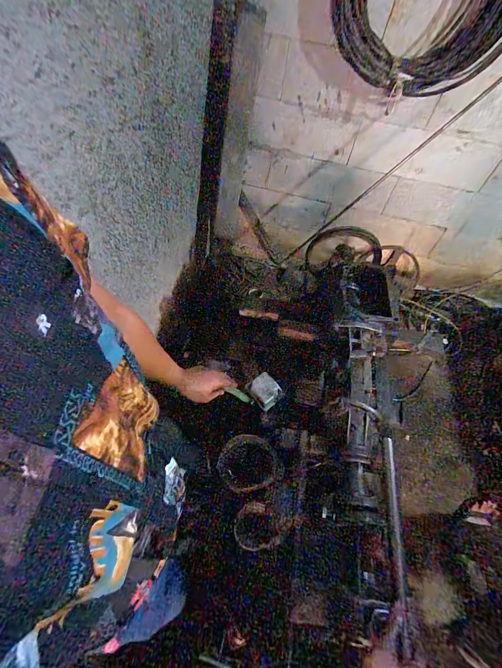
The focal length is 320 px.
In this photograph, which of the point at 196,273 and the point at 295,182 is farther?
the point at 295,182

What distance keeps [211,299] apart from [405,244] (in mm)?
1052

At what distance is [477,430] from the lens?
1.349 m

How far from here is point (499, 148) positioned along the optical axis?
119.6cm

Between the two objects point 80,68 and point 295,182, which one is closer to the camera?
point 80,68

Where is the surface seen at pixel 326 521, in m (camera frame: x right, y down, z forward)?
(0.148, 0.371, 0.641)

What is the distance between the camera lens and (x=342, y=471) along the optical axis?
671 millimetres

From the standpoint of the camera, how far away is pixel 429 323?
1.789 meters

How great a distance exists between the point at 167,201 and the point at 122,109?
0.416 m

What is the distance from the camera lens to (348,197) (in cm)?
148.0

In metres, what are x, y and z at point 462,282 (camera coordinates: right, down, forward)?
(1.153, -0.288, 1.719)

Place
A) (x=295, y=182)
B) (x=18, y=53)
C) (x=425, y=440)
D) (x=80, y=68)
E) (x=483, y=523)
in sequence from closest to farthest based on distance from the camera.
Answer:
1. (x=18, y=53)
2. (x=80, y=68)
3. (x=483, y=523)
4. (x=425, y=440)
5. (x=295, y=182)

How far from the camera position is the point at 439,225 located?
1.490 metres

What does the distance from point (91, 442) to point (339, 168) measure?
1.507 meters

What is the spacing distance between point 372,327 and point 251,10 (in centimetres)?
118.7

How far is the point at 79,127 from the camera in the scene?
2.141 feet

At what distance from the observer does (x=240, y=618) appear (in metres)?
0.561

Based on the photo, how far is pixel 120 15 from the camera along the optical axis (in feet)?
2.224

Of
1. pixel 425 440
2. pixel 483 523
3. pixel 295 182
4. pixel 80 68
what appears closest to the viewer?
pixel 80 68

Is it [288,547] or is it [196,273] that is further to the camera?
[196,273]

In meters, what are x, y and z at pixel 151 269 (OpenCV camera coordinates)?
(-0.377, -0.245, 1.184)

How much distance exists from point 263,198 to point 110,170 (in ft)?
3.284

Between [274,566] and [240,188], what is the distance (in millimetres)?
1466
